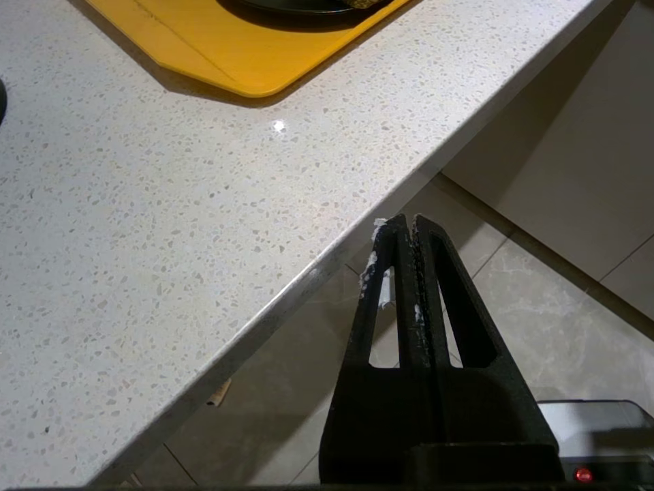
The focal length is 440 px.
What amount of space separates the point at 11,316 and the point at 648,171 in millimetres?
857

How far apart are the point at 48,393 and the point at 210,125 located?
0.642 ft

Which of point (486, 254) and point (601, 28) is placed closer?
point (601, 28)

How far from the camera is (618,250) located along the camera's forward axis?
0.879 meters

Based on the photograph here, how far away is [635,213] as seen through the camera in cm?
78.1

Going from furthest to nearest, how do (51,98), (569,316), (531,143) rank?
(569,316) > (531,143) > (51,98)

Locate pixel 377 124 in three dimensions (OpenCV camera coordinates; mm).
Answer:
(36, -87, 320)

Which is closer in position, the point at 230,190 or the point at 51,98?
the point at 230,190

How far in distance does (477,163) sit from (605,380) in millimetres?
597

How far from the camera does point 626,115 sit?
2.194 feet

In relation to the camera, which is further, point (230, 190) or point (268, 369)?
point (268, 369)

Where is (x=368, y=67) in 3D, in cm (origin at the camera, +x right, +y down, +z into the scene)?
(3.3, -13.9, 34.8)

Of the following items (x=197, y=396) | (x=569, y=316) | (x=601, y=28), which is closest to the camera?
(x=197, y=396)

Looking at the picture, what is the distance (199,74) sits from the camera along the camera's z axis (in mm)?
323

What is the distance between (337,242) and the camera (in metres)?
0.281

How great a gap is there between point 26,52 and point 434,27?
1.092 feet

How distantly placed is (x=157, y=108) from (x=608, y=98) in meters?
0.674

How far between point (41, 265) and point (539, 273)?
111.6cm

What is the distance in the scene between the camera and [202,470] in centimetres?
99.8

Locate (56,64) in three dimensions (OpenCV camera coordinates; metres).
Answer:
(-0.213, -0.144, 0.376)

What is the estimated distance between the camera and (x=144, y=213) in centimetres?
30.2

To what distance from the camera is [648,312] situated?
0.937 m

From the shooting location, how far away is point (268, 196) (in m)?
0.300
